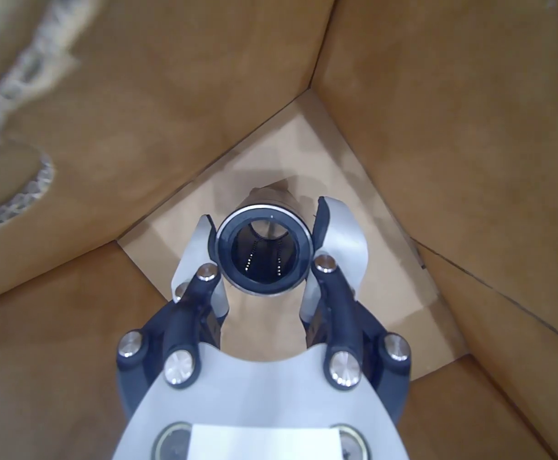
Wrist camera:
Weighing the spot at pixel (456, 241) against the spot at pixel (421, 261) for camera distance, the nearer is the spot at pixel (456, 241).
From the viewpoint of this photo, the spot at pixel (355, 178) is 16.9 cm away.
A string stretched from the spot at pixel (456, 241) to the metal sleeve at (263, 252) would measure 10.5 cm.
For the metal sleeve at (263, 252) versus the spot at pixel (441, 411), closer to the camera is the metal sleeve at (263, 252).
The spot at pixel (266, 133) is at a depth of 16.1 cm.
